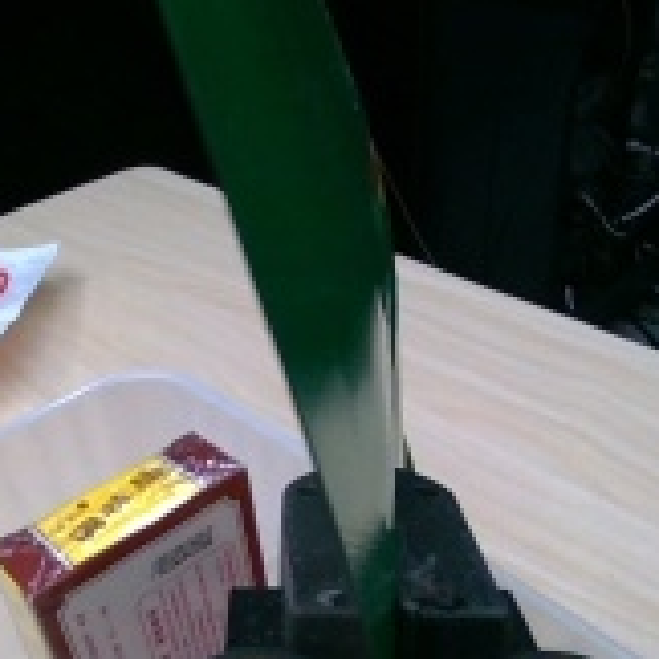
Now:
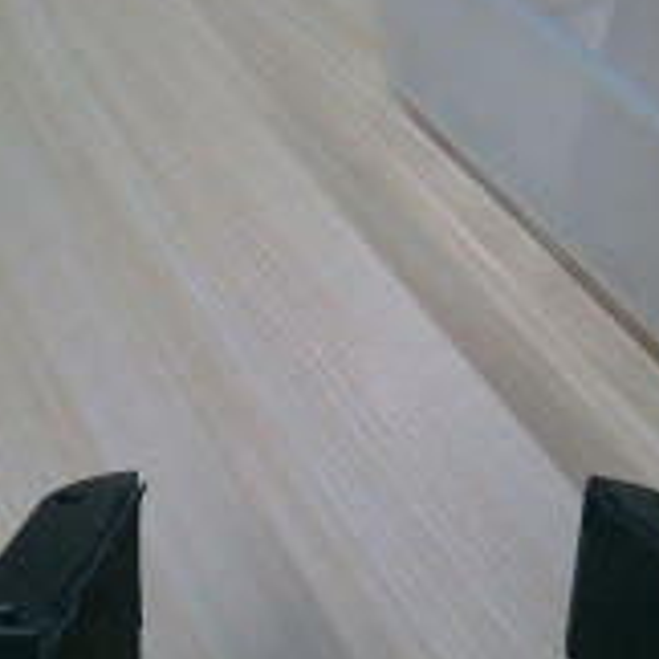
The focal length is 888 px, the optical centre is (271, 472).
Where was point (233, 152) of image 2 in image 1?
out of view
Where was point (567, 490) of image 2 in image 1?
out of view
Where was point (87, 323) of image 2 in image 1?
out of view
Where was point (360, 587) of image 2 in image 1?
out of view
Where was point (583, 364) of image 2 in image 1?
out of view
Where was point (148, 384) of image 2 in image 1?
out of view
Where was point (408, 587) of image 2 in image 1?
out of view
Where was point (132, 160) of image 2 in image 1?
out of view
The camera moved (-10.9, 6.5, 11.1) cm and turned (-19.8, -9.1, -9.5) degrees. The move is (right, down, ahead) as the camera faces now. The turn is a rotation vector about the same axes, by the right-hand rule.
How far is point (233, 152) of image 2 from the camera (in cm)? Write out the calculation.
Same point in image 1: out of view, so can't triangulate
Depth: about 21.7 cm
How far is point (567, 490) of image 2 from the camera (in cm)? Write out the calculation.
Same point in image 1: out of view, so can't triangulate
Depth: about 15.8 cm
